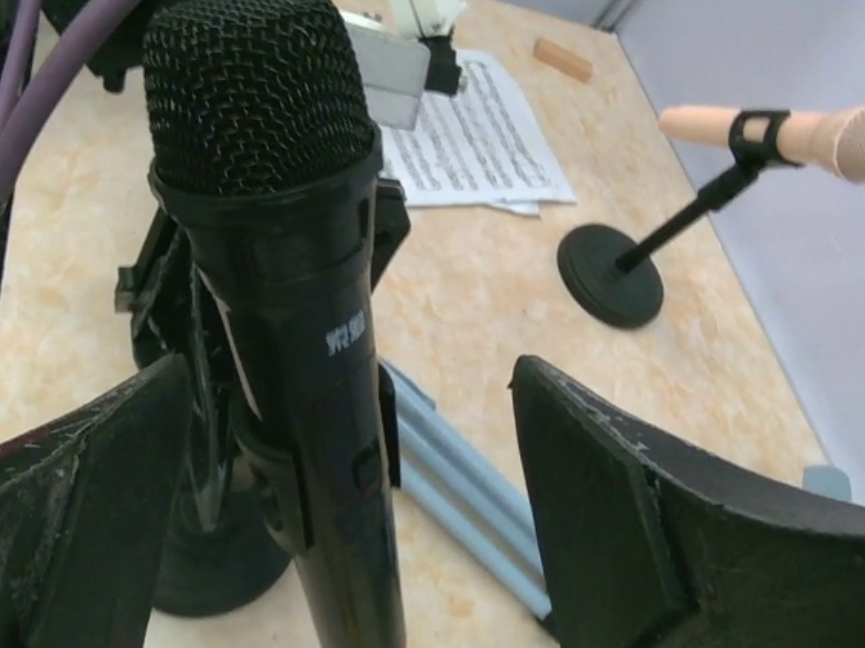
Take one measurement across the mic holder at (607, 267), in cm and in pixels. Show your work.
Real span: about 19.9 cm
Edge pixels: (575, 300), (781, 156)
Apparent span = sqrt((781 - 575)^2 + (300 - 156)^2) = 251 px
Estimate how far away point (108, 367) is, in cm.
41.0
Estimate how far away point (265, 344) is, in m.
0.145
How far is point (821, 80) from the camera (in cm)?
68.8
